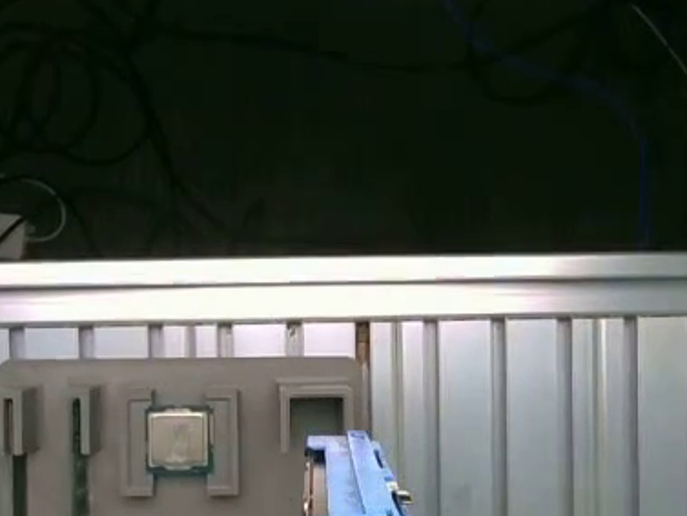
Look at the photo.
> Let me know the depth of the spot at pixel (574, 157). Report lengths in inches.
About 51.4 in
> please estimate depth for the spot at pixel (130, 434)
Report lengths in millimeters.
About 385 mm
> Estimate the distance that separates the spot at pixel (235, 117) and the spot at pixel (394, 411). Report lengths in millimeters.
About 932 mm
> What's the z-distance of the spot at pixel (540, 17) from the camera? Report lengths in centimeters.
About 131.4 cm
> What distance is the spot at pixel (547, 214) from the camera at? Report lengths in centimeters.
About 129.5 cm
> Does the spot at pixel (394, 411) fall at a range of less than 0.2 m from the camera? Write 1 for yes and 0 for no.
0
